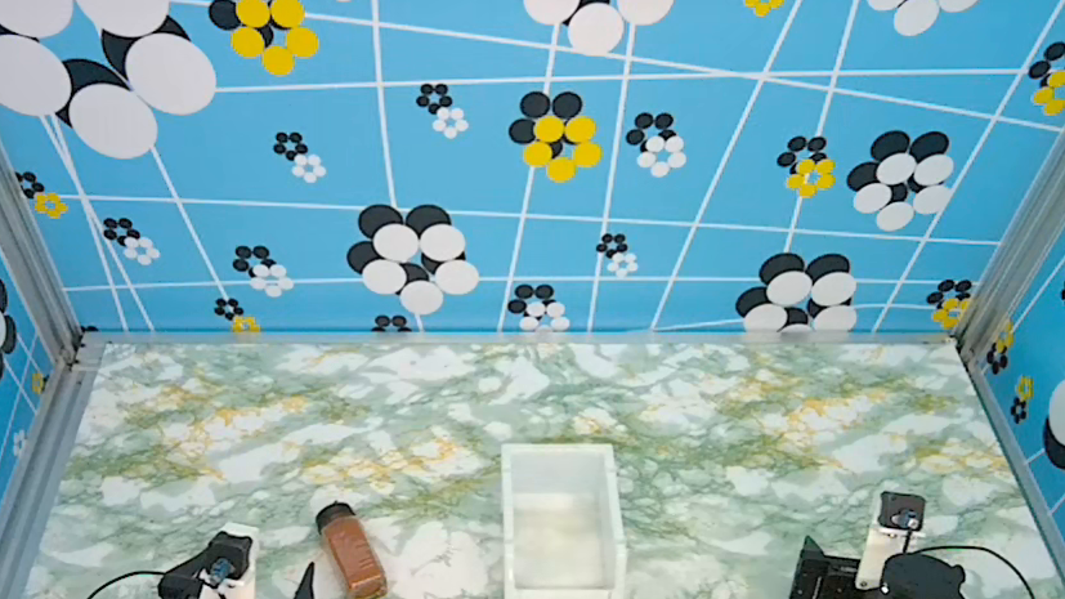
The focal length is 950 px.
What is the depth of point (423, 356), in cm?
121.1
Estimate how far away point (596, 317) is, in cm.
125.1
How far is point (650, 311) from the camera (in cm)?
124.7
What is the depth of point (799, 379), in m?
1.19
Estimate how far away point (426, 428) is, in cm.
113.5
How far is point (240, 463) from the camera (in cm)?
110.6
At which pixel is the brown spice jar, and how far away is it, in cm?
(357, 560), 97.4 cm
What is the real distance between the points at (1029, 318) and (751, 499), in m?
0.43
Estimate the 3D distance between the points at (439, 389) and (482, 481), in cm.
14.6
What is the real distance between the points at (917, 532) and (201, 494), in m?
0.73
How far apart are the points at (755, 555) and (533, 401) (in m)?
0.32
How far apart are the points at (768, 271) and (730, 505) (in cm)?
31.9
